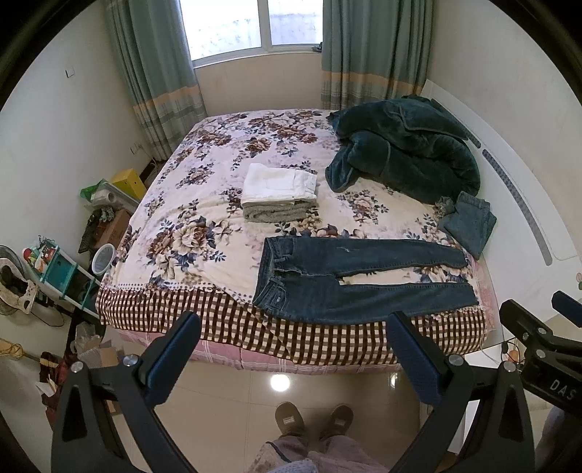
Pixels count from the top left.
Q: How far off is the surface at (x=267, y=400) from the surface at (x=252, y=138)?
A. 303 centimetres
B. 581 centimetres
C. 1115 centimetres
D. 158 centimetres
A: D
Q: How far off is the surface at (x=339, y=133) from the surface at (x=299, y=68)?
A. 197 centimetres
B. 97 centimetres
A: B
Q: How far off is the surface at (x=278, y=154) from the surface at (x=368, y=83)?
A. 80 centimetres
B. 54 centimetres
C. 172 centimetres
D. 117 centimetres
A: D
